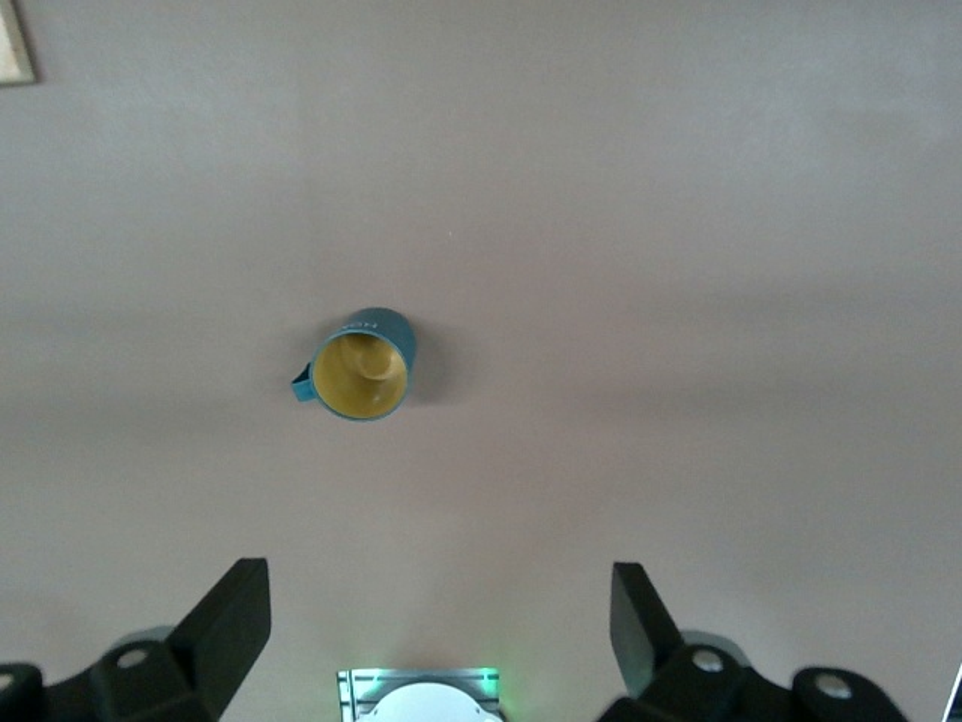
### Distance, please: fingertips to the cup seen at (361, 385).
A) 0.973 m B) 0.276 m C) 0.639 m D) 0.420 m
D

